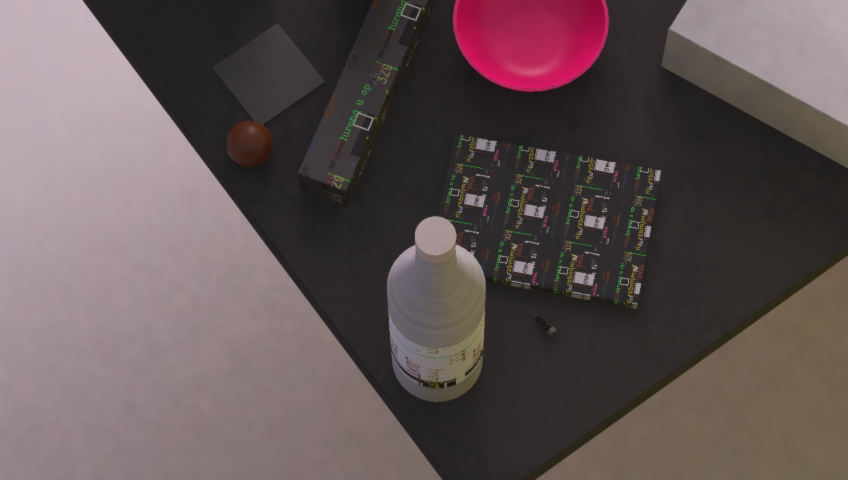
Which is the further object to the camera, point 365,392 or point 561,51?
point 365,392

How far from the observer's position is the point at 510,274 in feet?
6.905

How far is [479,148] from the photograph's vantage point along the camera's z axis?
214.4 cm

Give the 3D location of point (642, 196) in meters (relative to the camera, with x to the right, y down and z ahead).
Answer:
(0.186, -0.037, 2.127)

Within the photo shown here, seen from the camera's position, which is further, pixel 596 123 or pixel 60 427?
pixel 60 427

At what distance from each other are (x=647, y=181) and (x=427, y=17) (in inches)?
9.60

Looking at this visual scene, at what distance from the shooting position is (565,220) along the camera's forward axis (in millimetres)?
2121

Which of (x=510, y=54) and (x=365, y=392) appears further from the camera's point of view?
(x=365, y=392)

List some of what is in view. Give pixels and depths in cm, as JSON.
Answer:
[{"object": "tile", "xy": [268, 75], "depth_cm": 217.9}, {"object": "ball", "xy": [249, 143], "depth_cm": 211.8}]

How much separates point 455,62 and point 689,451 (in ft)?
2.243

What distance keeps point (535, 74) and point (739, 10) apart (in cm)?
18.7

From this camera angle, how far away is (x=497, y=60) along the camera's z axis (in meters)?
2.179

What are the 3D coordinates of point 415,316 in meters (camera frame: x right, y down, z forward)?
(-0.006, 0.058, 1.896)

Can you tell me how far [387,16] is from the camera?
2155 millimetres

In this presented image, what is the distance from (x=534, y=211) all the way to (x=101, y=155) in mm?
829

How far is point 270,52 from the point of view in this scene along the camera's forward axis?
2187 millimetres

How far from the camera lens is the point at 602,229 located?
6.947 ft

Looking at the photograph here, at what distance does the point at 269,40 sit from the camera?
2.191 metres
